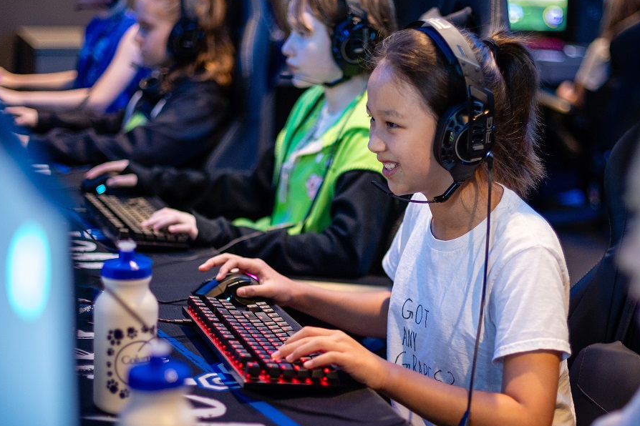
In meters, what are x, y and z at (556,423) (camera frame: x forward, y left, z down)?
(1.11, -0.31, 0.28)

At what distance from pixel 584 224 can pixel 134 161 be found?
2.52 m

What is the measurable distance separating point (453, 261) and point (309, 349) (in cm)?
27

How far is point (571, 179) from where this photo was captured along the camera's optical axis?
399cm

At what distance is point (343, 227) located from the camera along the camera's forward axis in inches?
63.5

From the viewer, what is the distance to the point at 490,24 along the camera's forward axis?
5.01ft

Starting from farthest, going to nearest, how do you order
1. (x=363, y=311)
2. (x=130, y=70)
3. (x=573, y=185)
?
(x=573, y=185)
(x=130, y=70)
(x=363, y=311)

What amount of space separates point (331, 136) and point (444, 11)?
0.37 meters

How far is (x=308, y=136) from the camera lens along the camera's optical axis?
1.90 m

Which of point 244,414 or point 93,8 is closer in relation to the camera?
point 244,414

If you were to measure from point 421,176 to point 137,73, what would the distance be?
2047 millimetres

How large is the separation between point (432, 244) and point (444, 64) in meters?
0.26

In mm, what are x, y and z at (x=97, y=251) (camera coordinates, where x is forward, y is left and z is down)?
(1627, 432, 76)

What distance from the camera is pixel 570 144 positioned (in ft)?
12.5

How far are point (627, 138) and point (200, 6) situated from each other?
162 centimetres

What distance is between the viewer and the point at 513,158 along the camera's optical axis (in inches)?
48.8

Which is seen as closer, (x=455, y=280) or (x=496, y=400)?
(x=496, y=400)

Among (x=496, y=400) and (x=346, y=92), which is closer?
(x=496, y=400)

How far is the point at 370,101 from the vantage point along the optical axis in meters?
1.23

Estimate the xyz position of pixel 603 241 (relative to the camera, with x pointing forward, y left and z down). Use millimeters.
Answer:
(3826, -1286, 128)

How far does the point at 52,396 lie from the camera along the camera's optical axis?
0.53 metres

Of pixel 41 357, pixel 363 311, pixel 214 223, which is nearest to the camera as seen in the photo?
pixel 41 357

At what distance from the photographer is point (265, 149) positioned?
2.21m
